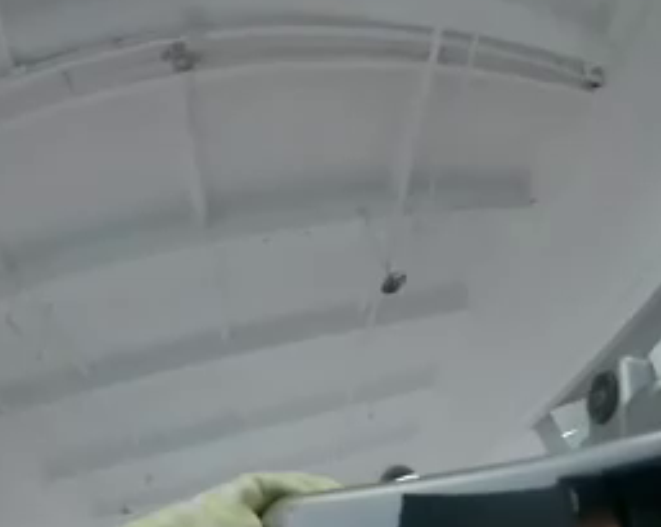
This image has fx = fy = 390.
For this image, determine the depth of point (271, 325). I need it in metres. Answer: 3.81 meters
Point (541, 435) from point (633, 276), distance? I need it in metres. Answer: 2.15 meters
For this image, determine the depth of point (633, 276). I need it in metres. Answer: 2.69 meters
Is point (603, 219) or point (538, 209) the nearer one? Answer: point (603, 219)
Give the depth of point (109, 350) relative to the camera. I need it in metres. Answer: 3.22 meters
